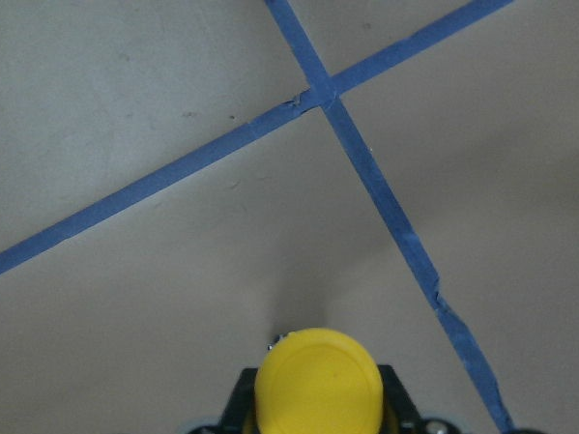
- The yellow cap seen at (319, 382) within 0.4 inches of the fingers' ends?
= no
